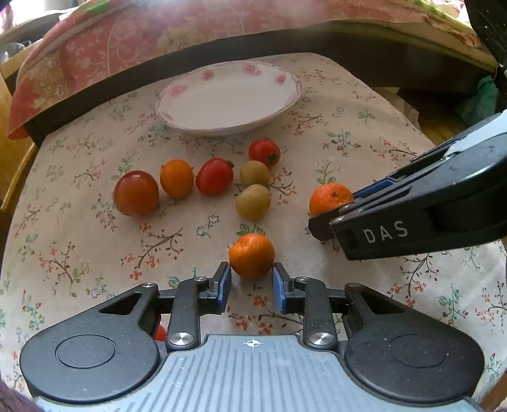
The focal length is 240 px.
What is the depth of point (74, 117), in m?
0.331
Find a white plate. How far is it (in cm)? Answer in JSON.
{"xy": [227, 98], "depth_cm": 29.2}
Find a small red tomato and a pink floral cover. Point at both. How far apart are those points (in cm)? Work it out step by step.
Small red tomato: at (215, 175), depth ≈ 19.9 cm
Pink floral cover: at (106, 37), depth ≈ 26.4 cm
Gap across the image ≈ 35.0 cm
Depth gap = 26.4 - 19.9 = 6.5 cm
Straight-line distance = √(gap across the image² + depth gap²) = √(35.0² + 6.5²) = 35.6 cm
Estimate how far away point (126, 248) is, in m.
0.187
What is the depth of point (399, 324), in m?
0.061
